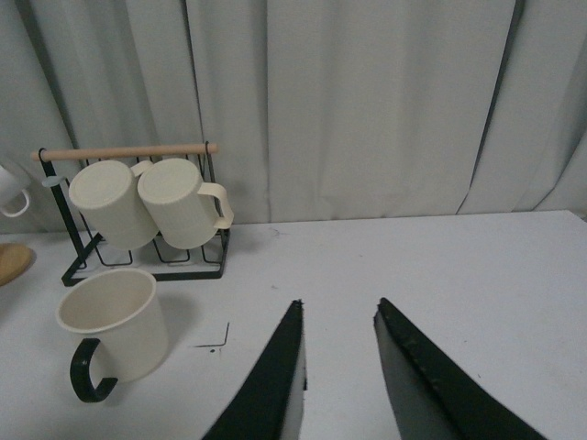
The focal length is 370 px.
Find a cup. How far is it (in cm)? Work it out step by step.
Position in the image: (111, 313)
Opposite edges: (100, 274), (124, 381)
Apparent size = √((124 - 100)² + (381 - 274)²) = 110 px
Physical size ≈ 11.7 cm
Depth = focal length · physical size / apparent size = 370 · 11.7 / 110 = 39.4 cm
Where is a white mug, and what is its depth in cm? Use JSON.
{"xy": [103, 190], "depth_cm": 42.8}
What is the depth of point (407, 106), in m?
0.53
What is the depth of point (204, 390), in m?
0.37
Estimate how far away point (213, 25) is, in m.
0.45
